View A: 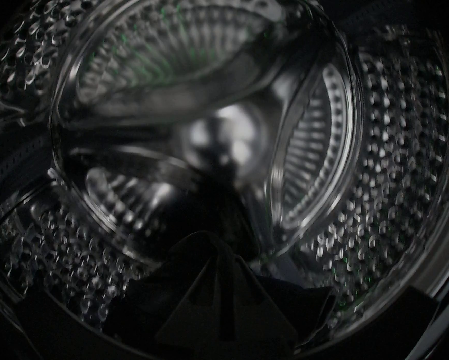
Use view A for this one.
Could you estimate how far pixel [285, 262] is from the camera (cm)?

22.1 cm

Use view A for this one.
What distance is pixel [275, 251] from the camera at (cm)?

23.2 cm

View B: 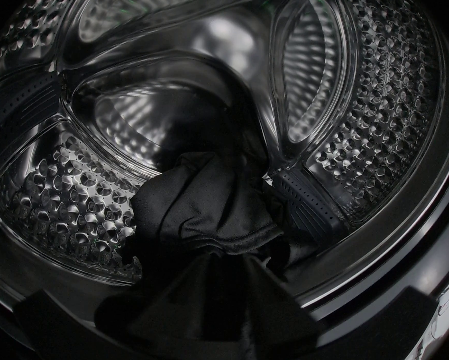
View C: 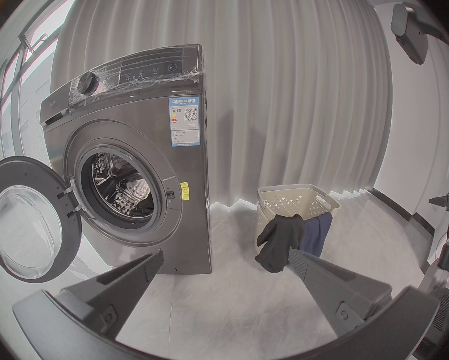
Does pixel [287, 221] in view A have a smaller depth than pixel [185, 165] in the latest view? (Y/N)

Y

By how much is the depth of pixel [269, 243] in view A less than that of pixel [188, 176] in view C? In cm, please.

10.9 cm

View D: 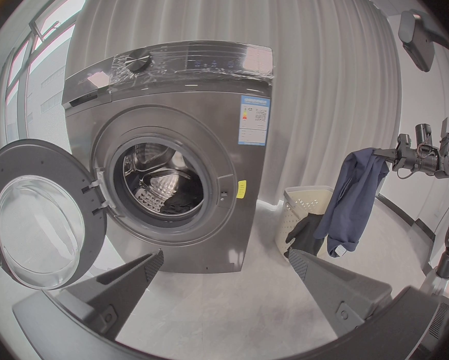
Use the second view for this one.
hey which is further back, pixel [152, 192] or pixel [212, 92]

pixel [212, 92]

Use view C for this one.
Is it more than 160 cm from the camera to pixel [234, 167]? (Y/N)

N

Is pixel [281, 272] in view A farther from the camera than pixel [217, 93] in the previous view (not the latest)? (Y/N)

N

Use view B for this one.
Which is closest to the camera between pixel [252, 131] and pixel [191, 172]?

pixel [191, 172]

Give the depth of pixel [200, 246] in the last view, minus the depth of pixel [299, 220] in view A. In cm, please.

21.6 cm

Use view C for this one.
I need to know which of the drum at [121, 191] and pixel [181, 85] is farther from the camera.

the drum at [121, 191]

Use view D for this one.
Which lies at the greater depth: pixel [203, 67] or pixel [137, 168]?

pixel [137, 168]

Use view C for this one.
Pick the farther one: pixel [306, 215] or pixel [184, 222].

pixel [306, 215]

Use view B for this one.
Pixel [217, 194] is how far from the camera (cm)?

12.3 cm

